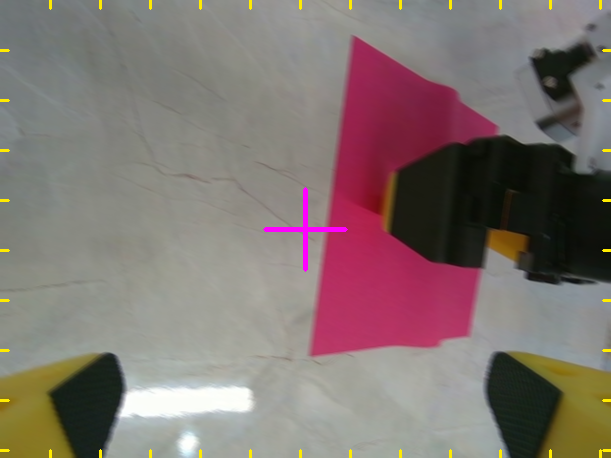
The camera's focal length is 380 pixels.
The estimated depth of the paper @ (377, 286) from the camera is 25 centimeters.
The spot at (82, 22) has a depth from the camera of 14 centimeters.
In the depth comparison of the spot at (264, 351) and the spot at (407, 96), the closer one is the spot at (264, 351).
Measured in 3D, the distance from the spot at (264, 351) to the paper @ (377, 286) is 9 centimeters.
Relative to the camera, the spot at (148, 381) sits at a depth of 16 centimeters.
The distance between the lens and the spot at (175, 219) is 16 centimeters.
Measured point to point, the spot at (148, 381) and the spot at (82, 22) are 14 centimeters apart.
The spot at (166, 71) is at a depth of 16 centimeters.
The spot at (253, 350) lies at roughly 19 centimeters from the camera.
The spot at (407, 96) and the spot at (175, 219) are 18 centimeters apart.
